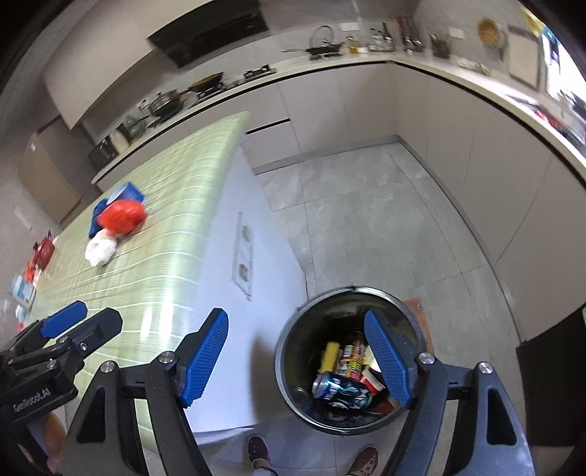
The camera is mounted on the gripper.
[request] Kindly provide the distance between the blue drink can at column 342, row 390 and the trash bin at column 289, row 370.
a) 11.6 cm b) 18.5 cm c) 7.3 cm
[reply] a) 11.6 cm
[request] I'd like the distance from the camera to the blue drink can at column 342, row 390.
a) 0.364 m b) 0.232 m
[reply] a) 0.364 m
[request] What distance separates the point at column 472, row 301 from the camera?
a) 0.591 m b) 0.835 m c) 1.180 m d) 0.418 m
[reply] b) 0.835 m
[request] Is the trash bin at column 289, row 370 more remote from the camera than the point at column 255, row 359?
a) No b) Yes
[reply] a) No
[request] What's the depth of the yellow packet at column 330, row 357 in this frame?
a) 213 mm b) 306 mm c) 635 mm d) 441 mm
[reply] d) 441 mm
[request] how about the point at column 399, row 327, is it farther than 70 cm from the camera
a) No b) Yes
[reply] a) No
